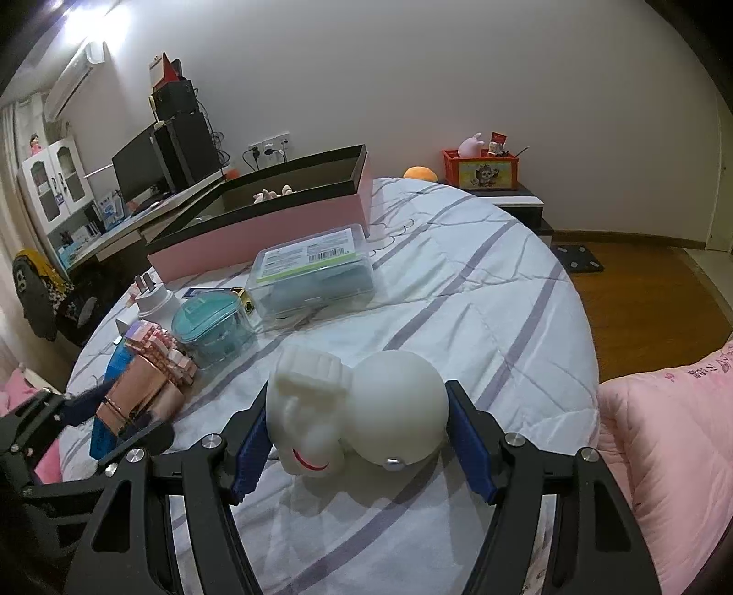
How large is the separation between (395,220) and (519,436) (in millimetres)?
237

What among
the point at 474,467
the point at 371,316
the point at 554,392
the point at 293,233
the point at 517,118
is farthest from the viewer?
the point at 517,118

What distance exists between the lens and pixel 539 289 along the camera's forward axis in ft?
0.513

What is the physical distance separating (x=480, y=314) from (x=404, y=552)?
12.7cm

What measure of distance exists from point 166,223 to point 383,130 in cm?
106.0

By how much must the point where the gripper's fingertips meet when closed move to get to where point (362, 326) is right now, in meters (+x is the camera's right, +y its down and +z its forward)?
(0.000, -0.029, 0.038)

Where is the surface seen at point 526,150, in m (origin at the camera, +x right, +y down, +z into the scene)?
(0.834, -0.823, 1.067)

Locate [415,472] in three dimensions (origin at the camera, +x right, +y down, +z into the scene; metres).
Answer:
(0.022, 0.062, 0.096)

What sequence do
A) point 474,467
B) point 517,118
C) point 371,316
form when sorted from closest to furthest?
point 474,467 < point 371,316 < point 517,118

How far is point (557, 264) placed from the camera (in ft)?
0.572

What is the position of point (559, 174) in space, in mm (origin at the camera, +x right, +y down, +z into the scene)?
(1074, -750, 1104)

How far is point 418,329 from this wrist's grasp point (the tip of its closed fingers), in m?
0.049

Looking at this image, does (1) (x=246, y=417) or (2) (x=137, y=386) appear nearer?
(1) (x=246, y=417)

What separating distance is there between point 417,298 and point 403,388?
0.096 meters

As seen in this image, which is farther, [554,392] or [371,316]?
[371,316]

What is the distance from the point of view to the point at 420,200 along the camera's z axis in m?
0.298

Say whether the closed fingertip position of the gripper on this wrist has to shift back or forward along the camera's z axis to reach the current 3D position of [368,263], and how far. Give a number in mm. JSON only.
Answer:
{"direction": "forward", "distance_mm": 54}

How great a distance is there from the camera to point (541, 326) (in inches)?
5.31

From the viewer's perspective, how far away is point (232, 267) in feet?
0.907

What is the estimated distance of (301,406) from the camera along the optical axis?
88 millimetres

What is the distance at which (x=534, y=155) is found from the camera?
1075mm

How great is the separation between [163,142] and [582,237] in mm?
2320

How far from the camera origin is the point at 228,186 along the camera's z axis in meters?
0.434

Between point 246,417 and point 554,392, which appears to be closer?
point 246,417

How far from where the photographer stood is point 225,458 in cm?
6.7

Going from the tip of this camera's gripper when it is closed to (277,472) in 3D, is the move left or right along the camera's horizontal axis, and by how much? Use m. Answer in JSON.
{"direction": "left", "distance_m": 0.038}

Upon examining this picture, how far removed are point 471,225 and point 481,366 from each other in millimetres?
156
